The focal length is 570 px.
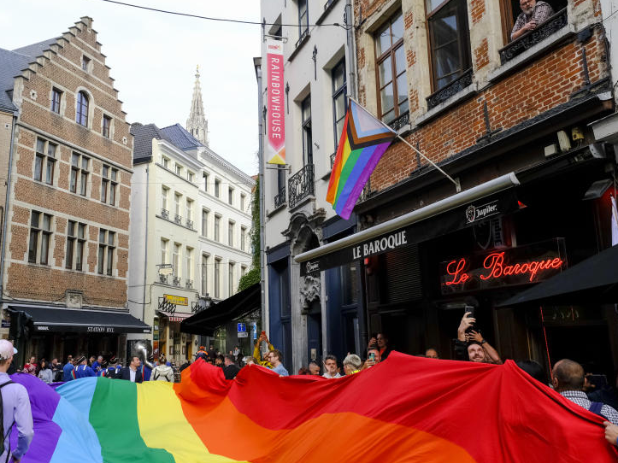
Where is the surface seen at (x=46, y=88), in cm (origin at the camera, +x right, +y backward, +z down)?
(-1190, -2636, -650)

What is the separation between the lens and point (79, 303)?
87.3 feet

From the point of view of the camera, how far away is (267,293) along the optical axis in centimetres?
1652

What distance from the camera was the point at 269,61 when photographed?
15.7 metres

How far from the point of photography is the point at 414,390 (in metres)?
4.20

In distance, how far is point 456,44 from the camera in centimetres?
926

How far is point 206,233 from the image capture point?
135 ft

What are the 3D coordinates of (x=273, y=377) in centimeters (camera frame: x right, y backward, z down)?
(-41, -650, 166)

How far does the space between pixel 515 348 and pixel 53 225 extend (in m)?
23.3

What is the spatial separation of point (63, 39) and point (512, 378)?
96.0ft

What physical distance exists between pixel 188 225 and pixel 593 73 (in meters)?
33.9

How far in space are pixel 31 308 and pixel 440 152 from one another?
20.3m

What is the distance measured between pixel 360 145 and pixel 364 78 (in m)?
3.42

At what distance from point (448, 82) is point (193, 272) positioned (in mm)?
31319

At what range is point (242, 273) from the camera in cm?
4667

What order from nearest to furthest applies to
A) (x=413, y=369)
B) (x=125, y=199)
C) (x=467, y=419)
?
(x=467, y=419) → (x=413, y=369) → (x=125, y=199)

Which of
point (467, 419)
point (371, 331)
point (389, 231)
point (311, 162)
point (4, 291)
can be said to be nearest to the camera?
point (467, 419)

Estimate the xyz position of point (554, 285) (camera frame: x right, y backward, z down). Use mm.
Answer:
(1767, -4058, 391)

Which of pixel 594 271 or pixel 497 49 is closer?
pixel 594 271

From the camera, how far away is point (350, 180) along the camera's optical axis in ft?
29.8

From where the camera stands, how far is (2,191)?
2378 cm

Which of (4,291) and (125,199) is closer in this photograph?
(4,291)

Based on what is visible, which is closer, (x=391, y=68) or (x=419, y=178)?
(x=419, y=178)
